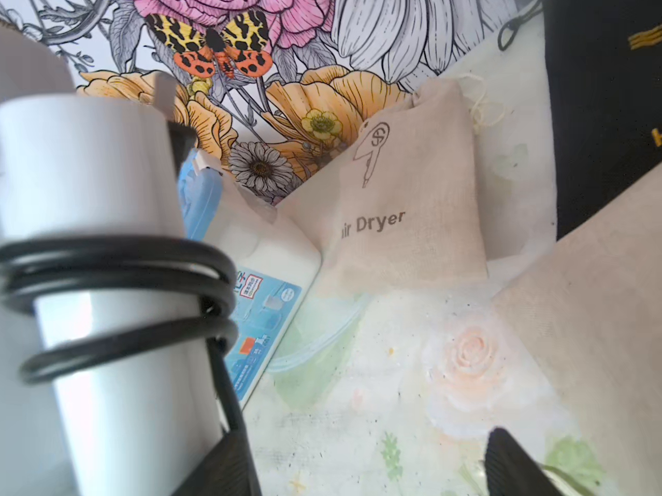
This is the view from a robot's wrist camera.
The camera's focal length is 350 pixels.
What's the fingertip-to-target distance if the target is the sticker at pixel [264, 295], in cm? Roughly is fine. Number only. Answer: 36
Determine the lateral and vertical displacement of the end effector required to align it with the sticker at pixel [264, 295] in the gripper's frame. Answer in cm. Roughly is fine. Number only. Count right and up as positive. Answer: -12, -16
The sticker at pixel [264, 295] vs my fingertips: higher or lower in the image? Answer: higher
